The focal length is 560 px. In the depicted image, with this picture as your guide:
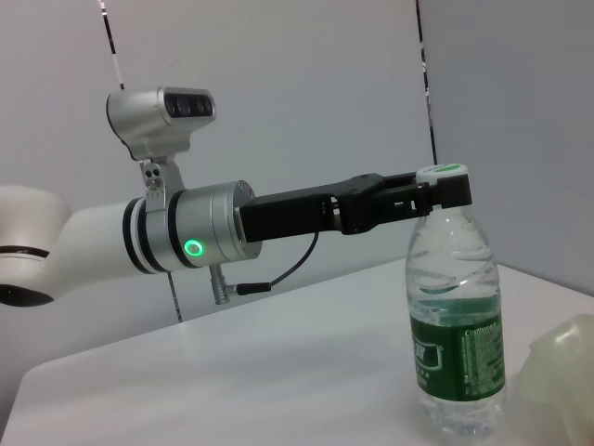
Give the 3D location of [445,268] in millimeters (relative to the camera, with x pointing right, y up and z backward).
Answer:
(95, -30, -378)

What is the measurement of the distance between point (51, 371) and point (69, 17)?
41.3 centimetres

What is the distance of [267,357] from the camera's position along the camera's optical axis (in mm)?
605

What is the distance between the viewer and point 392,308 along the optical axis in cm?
67.6

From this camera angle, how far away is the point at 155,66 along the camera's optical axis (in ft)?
2.285

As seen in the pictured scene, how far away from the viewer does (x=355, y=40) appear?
29.93 inches

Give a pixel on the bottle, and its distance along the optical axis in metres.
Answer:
[456,321], 0.376 metres

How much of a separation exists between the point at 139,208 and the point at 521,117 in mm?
452

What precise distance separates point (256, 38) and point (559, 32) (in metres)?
0.355

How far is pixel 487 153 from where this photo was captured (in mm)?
720

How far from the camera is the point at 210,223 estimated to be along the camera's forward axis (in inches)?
15.57

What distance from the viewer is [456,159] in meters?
0.785

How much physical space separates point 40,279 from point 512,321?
447mm

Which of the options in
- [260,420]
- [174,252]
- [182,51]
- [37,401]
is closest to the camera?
[174,252]

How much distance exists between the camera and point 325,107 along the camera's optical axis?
2.521ft

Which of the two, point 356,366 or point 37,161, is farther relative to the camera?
point 37,161

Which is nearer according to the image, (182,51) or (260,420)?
(260,420)

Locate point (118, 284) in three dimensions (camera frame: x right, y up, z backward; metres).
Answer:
(-0.241, -0.078, -0.736)
